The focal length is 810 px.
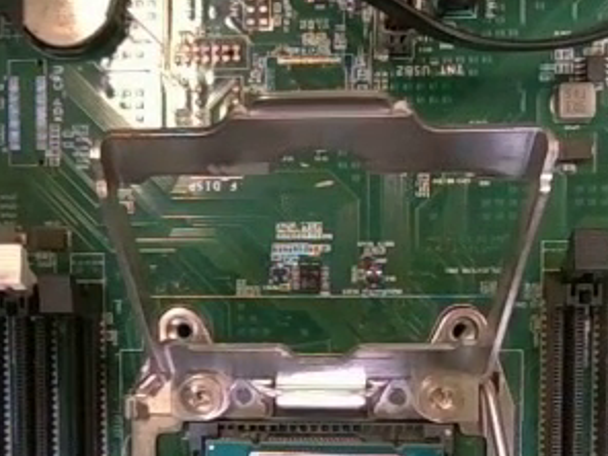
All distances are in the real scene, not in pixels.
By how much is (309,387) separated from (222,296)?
0.03m

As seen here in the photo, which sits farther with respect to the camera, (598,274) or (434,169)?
(598,274)

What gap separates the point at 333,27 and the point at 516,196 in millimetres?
49

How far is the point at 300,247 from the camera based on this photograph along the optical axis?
6.36 inches

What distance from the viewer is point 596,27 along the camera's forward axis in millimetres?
154

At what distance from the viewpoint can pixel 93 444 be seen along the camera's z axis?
0.16 m

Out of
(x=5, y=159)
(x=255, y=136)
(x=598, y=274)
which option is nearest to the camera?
(x=255, y=136)

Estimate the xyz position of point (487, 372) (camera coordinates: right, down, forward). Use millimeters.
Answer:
(35, 28, 153)

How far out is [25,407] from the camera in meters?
0.16

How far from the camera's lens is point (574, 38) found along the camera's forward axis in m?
0.15

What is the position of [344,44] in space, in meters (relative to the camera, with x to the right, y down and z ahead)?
(0.008, -0.036, 0.165)

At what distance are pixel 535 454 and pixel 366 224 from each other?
0.06m

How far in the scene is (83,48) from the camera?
16.3 centimetres

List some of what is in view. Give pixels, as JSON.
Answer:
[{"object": "black cable", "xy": [465, 27]}]

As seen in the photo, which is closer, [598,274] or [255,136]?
[255,136]

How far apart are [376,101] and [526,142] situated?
2.1 cm

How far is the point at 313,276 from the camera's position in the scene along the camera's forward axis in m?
0.16

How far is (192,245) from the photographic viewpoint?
0.16 meters
